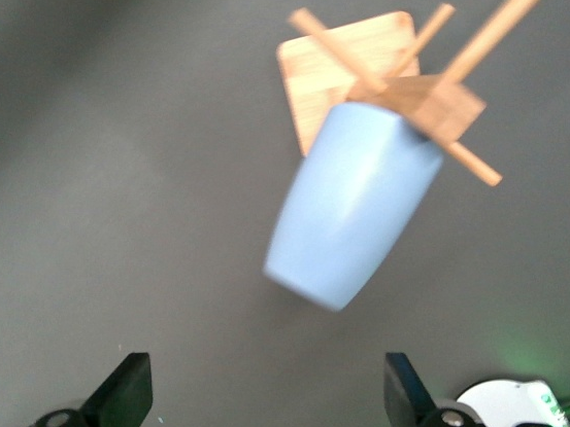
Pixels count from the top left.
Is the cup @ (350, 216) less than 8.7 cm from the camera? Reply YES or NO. NO
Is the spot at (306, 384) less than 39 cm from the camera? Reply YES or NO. NO
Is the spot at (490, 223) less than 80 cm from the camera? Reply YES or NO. YES
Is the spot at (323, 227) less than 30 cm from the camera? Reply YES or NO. YES
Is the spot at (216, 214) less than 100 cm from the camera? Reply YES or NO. YES
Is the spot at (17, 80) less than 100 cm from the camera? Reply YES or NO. YES
